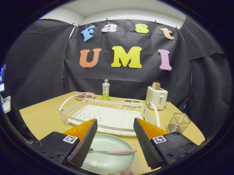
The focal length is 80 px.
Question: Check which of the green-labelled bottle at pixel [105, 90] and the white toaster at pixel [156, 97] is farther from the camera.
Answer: The green-labelled bottle is further.

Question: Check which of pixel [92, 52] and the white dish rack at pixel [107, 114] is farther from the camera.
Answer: Pixel [92, 52] is further.

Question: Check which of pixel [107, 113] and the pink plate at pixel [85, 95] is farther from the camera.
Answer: The pink plate at pixel [85, 95] is further.

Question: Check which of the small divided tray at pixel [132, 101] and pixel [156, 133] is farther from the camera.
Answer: The small divided tray at pixel [132, 101] is further.

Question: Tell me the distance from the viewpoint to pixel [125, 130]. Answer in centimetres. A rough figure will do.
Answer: I'd estimate 22 cm.

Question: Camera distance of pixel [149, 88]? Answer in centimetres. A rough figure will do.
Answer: The depth is 64 cm.

